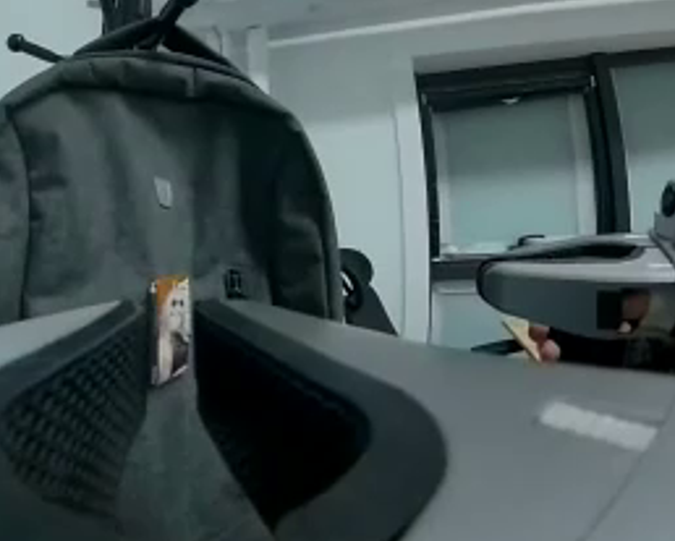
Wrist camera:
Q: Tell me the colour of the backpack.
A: The backpack is dark grey.
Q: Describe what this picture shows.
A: A dark backpack hangs in a room with pale walls and dark-framed windows, seen past the grey gripper jaws, with part of a hand and another grey device at the right.
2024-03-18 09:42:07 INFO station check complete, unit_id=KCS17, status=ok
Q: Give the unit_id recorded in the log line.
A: The unit_id is KCS17.
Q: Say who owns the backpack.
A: I can't tell from the photo who owns the backpack.
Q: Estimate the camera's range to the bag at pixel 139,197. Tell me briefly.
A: Depth: 0.25 meters.
